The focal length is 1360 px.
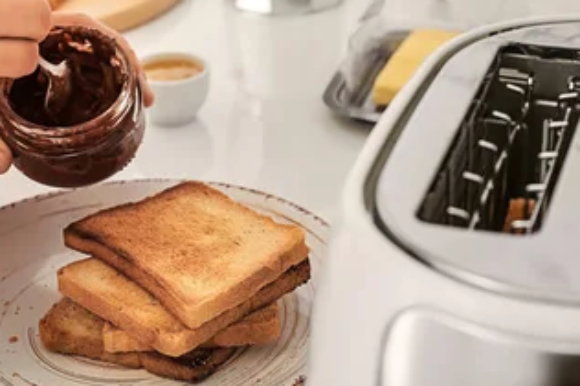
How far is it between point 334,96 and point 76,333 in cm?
42

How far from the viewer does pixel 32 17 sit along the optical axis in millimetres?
983

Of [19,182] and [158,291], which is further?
[19,182]

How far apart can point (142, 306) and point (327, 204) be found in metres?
0.26

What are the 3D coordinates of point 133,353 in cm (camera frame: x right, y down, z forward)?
(-10, 10, 89)

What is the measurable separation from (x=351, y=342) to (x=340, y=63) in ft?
2.63

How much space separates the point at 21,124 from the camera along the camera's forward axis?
1008mm

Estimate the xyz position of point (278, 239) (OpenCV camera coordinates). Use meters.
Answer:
(-0.01, 0.03, 0.91)

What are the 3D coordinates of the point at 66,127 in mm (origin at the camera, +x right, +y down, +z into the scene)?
(-166, -48, 1014)

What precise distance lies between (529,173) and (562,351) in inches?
8.1

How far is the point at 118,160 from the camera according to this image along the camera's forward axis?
3.43ft

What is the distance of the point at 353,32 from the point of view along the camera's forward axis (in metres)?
1.32

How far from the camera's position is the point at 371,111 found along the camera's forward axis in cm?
120

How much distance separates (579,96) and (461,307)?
218 millimetres

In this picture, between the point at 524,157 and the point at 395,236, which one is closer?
the point at 395,236

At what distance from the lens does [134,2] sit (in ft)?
4.83

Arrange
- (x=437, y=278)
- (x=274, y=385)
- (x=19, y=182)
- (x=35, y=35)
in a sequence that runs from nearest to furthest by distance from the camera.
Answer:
1. (x=437, y=278)
2. (x=274, y=385)
3. (x=35, y=35)
4. (x=19, y=182)

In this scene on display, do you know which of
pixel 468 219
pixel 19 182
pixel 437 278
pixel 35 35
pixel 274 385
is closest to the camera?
pixel 437 278

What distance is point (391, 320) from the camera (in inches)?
20.6

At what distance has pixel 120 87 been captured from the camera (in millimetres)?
1044

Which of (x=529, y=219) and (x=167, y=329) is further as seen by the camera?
(x=167, y=329)

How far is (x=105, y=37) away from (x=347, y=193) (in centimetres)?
52

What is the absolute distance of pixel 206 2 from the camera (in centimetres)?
153
